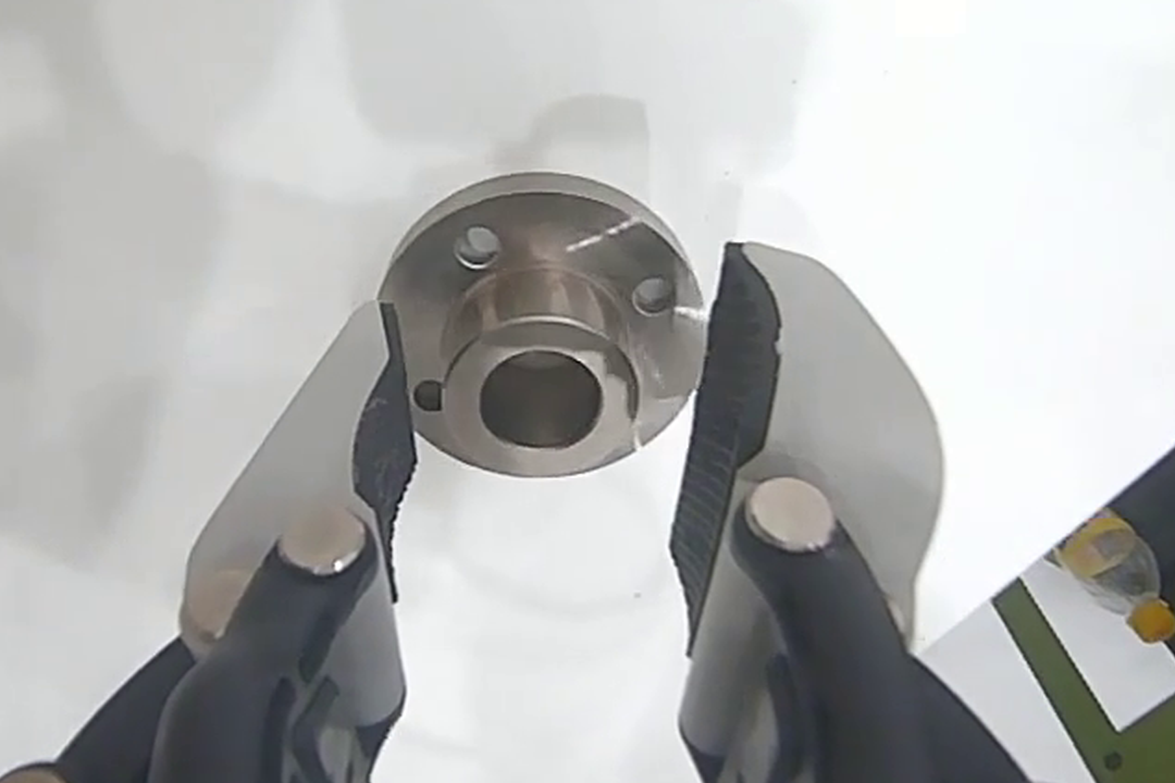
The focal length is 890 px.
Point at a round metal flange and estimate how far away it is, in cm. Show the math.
Pixel: (541, 310)
Edges: (505, 177), (590, 470)
Apparent span = √((590 − 505)² + (470 − 177)²) = 305 px
Actual span ≈ 4.6 cm
Distance = focal length × actual span ÷ apparent span = 890 × 4.6 ÷ 305 = 13.4 cm
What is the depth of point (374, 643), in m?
0.086
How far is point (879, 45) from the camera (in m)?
0.128
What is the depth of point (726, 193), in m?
0.140
